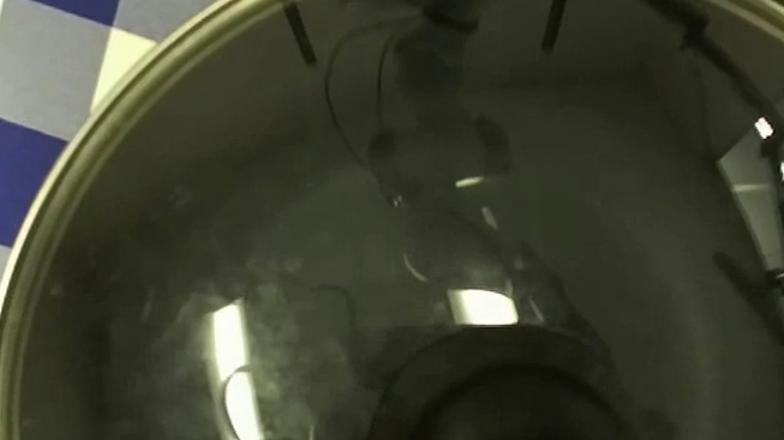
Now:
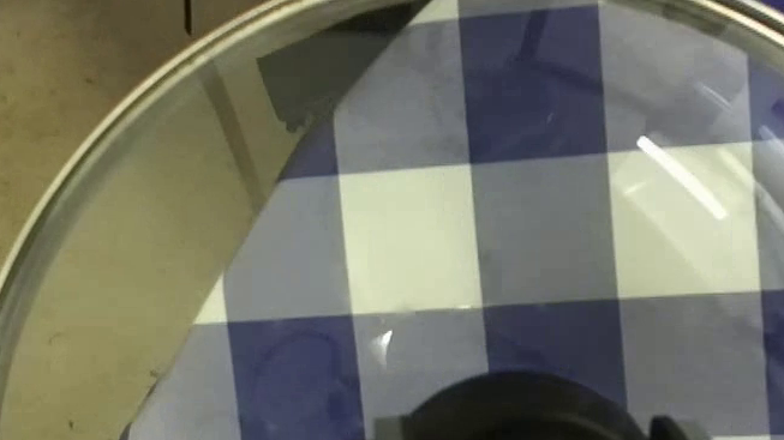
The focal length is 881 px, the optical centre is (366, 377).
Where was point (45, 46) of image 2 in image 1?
out of view
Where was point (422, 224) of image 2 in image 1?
out of view
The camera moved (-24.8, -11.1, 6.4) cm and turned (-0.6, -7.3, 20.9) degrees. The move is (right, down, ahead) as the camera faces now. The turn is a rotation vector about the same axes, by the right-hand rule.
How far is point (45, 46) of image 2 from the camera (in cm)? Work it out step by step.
Same point in image 1: out of view, so can't triangulate
Depth by eye ≈ 109.1 cm
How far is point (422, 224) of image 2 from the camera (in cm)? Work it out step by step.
Same point in image 1: out of view, so can't triangulate
Depth by eye ≈ 27.2 cm
